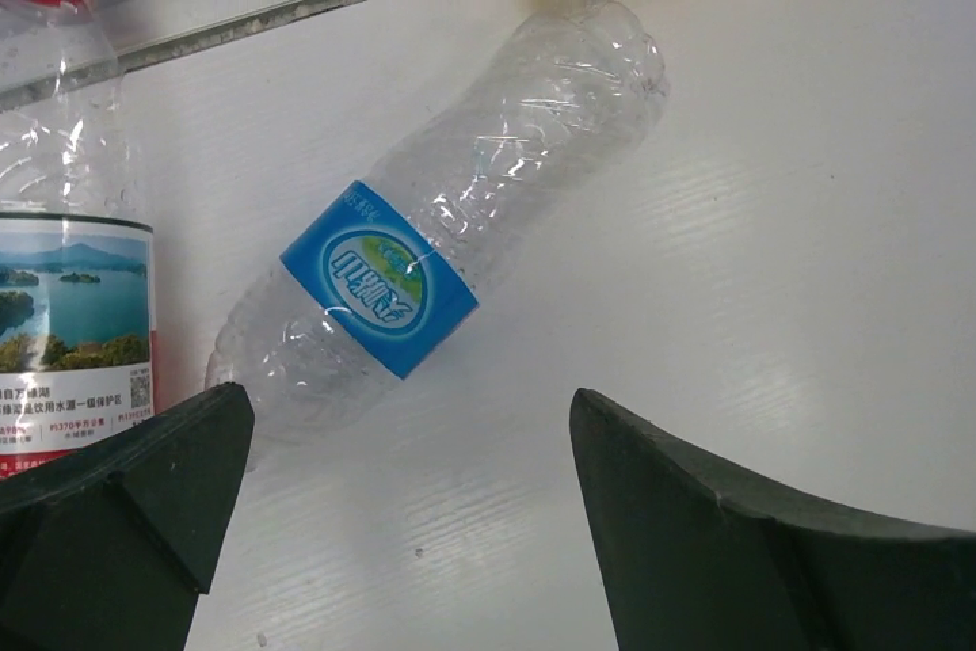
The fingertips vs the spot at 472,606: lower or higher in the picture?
higher
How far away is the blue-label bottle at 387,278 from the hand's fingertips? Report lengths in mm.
52 mm
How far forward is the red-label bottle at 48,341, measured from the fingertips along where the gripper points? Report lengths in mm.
29 mm
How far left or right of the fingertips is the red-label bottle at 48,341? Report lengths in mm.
left by 113 mm
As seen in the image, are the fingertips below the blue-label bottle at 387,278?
yes
